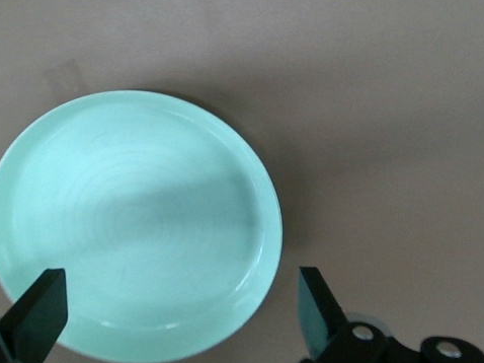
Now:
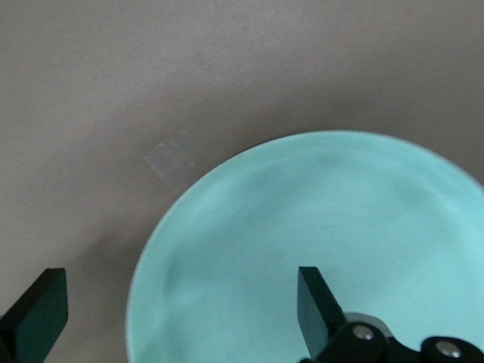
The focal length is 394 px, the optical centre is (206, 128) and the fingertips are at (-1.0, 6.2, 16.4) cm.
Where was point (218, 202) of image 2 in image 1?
[86, 122]
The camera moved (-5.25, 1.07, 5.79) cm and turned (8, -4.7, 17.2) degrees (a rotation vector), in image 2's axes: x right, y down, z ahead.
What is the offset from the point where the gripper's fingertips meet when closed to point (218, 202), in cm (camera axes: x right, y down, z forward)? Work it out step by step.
In image 1: (86, 122)
Lens distortion: small
Corrected for the turn = (86, 122) rotated by (-8, 4.7, -17.2) degrees = (130, 207)
Disparity in x = 130 - 218 = -88 px
Pixels from centre = 130 - 206 = -76 px
Depth = (focal length * move right - pixels from centre * move ahead) / disparity = (394 * (-5.25) - (-76) * 5.79) / (-88) = (-2068.5 - (-440.04)) / (-88) = -1628.46 / (-88) = 18.5 cm
Right of the camera = (x - centre x) * depth / focal length = (218 - 206) * 18.5 / 394 = 0.6 cm
Down from the camera = (y - centre y) * depth / focal length = (202 - 128) * 18.5 / 394 = 3.5 cm
From the fingertips = (right, down, depth) - fingertips = (0.6, 3.5, 18.5) - (-1.0, 6.2, 16.4) = (1.6, -2.7, 2.1) cm
Is that point where the fingertips would close? no
